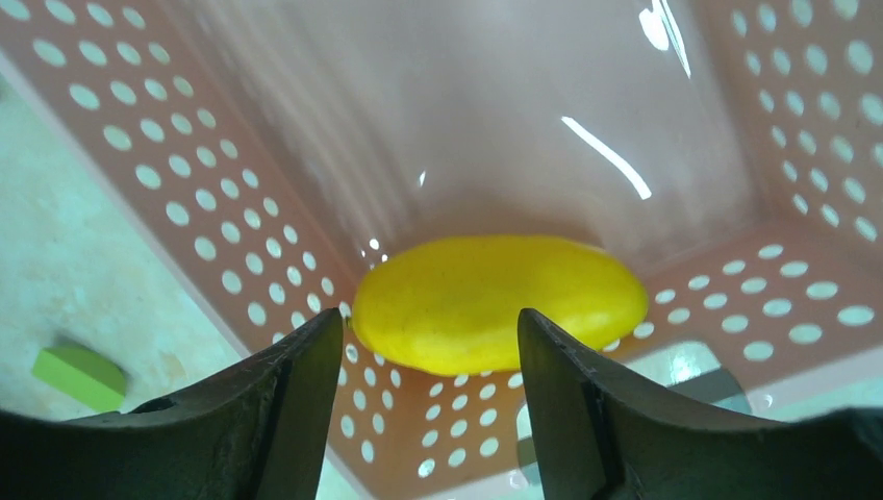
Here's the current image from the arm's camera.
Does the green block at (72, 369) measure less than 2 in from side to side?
yes
